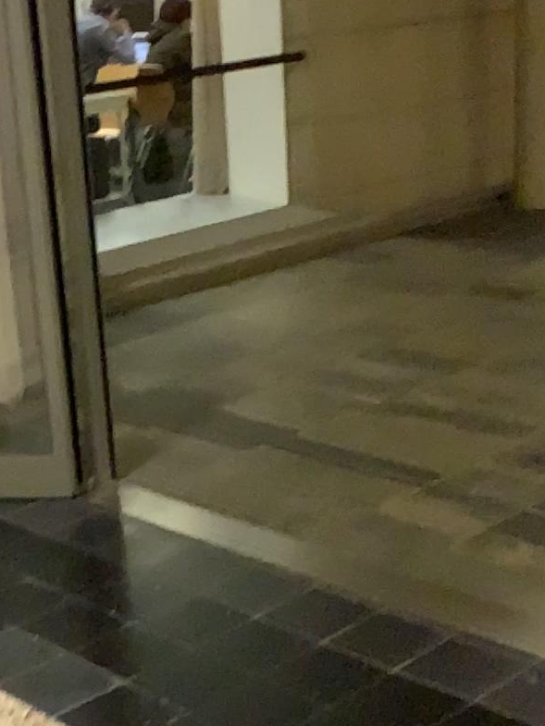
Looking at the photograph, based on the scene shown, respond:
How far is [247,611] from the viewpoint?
339cm

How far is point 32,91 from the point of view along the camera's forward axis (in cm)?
407

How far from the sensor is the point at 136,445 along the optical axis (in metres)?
4.53

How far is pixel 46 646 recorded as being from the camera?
10.7 feet

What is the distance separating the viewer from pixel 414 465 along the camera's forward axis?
4.28 metres

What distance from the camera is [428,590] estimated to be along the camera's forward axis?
345 centimetres
